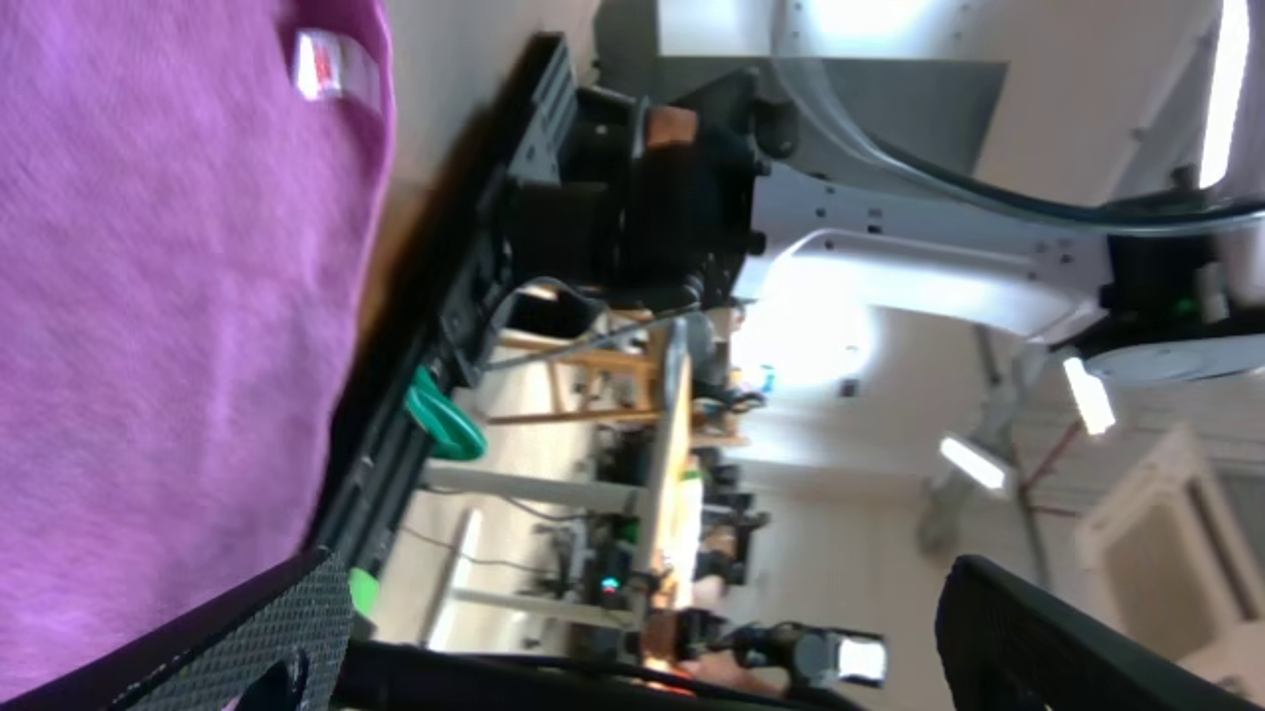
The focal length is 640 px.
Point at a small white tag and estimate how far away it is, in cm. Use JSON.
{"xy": [337, 68], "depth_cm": 25.3}
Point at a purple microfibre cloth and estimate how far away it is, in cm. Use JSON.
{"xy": [190, 180], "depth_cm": 19.9}
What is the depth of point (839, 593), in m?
4.296
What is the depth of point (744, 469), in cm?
490.4
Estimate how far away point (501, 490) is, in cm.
158.0
